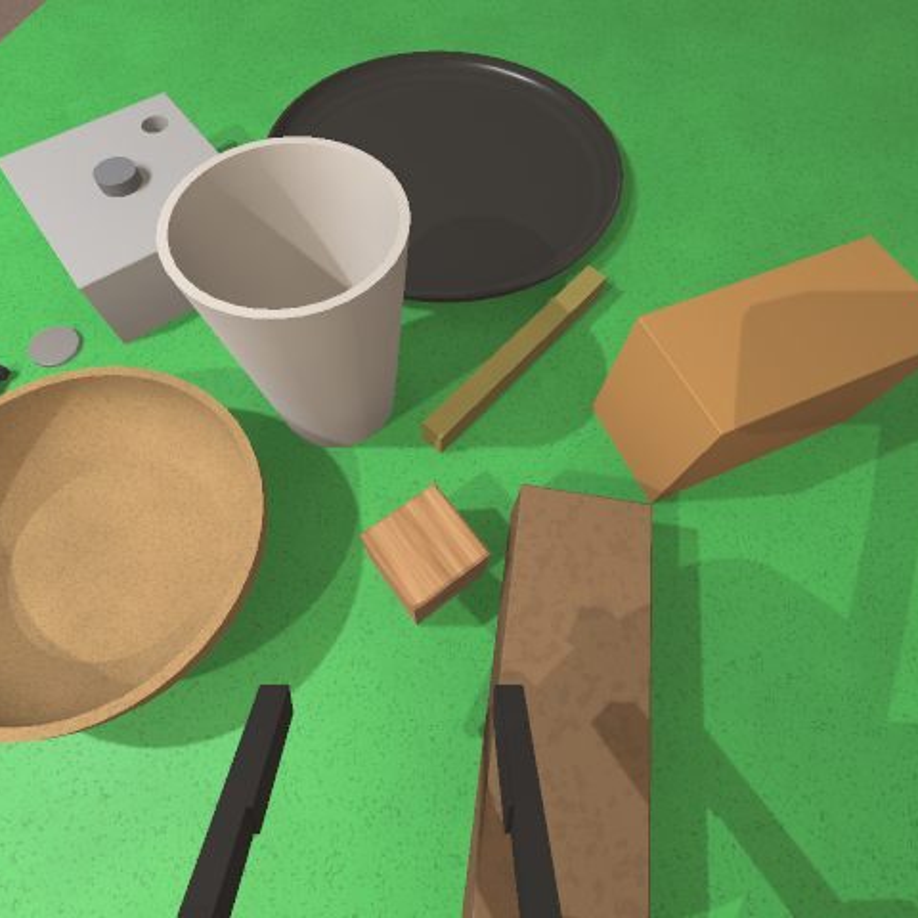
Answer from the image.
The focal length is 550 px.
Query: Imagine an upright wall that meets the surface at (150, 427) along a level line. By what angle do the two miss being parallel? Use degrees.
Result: 45
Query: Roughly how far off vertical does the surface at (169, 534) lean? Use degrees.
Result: 90
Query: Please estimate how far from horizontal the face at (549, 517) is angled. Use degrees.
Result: 0
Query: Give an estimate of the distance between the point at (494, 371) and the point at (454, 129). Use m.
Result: 0.17
